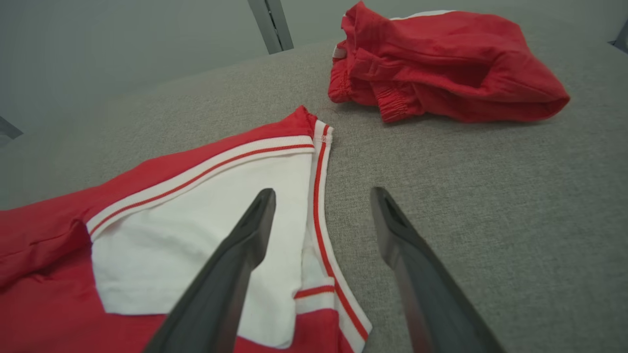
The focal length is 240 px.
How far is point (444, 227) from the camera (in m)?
0.140
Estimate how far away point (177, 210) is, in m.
0.174
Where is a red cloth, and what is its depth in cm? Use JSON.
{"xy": [448, 64], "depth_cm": 15.4}
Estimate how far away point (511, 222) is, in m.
0.134
